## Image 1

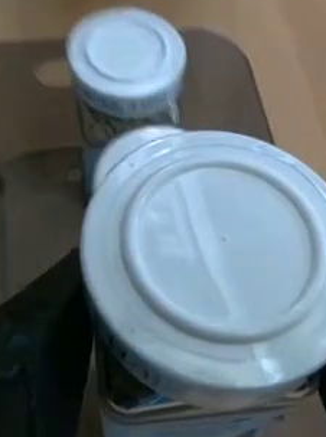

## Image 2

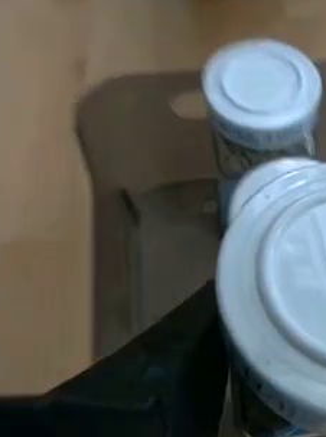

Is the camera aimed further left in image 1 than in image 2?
no
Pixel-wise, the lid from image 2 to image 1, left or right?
left
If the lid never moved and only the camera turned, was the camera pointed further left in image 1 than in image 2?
no
